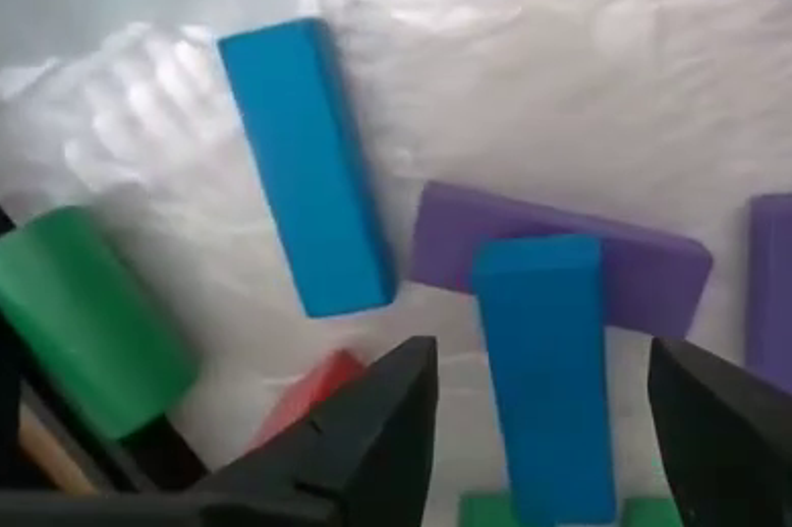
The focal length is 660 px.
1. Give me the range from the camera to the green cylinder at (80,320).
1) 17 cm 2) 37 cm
1) 17 cm
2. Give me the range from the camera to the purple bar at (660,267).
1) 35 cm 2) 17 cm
2) 17 cm
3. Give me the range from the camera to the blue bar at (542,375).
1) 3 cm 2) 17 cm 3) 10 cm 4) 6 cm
2) 17 cm
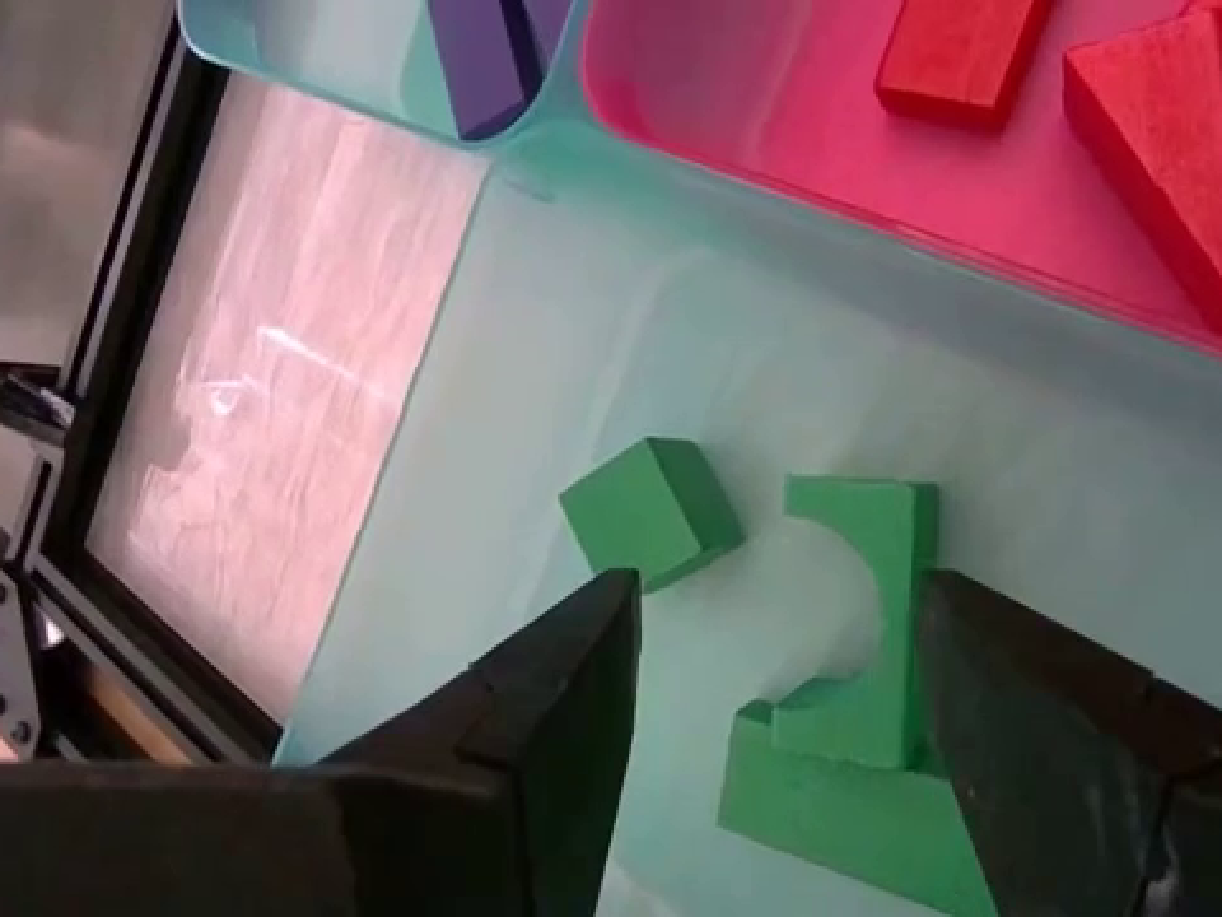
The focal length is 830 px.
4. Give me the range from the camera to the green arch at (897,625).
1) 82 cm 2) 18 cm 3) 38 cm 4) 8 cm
2) 18 cm
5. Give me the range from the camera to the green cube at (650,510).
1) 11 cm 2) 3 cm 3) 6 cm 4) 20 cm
4) 20 cm
